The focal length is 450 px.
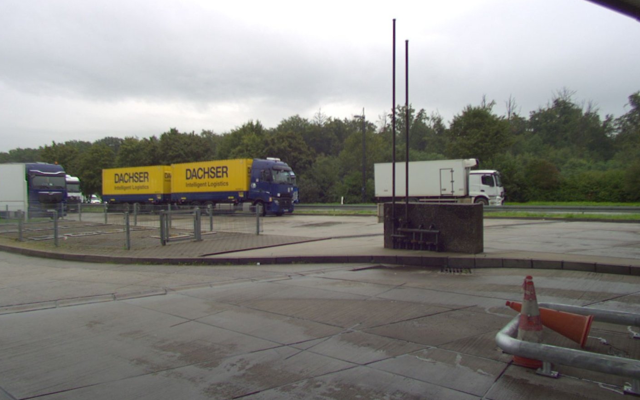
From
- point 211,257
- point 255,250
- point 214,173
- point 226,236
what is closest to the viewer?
point 211,257

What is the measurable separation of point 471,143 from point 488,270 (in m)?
36.4

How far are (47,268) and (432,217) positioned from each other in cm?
844

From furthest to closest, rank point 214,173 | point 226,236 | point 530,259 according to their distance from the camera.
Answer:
point 214,173 → point 226,236 → point 530,259

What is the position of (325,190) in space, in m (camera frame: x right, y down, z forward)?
(0.64, -1.09, 53.09)

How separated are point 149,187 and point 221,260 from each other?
29644 mm

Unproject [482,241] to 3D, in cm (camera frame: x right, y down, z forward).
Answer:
(346, 87, 991)

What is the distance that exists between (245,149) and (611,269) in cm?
4677

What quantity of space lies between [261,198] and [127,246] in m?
19.7

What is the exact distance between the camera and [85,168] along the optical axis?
66231 millimetres

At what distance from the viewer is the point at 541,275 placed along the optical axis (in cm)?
812

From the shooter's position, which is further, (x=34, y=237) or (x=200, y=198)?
(x=200, y=198)

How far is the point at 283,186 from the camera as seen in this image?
3084 cm

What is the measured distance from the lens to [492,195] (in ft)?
116

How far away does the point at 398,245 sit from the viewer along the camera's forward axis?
1074 cm

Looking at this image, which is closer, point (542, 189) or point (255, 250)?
point (255, 250)

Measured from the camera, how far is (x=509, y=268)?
29.0ft

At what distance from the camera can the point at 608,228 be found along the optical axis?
1826 centimetres

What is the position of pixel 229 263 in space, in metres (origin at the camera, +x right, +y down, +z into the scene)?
(-1.90, 1.29, 9.43)

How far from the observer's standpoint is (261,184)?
30753 millimetres

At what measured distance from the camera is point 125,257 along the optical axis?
10118 millimetres

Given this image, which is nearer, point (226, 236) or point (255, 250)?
point (255, 250)

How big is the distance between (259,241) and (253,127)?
1781 inches
